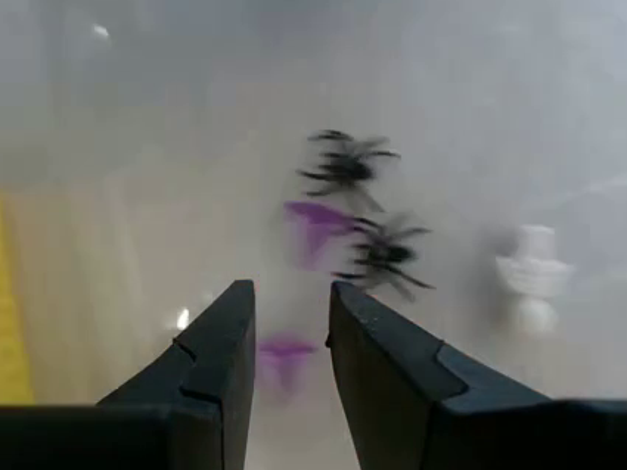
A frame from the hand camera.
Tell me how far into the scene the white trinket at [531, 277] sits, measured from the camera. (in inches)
About 6.4 inches.
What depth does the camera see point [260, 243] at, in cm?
About 16.6 centimeters.
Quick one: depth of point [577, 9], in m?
About 0.186 meters.
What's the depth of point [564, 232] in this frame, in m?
About 0.171 meters.
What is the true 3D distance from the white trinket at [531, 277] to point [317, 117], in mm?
About 89 millimeters.
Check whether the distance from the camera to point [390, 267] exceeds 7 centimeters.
Yes.
